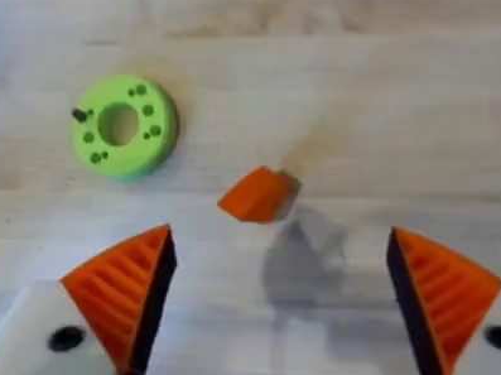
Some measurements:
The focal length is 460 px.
[request] How wide is the green disc where the fingers would close on it? Give it in centimetres. Leave out the unit.
[reply] 9.0
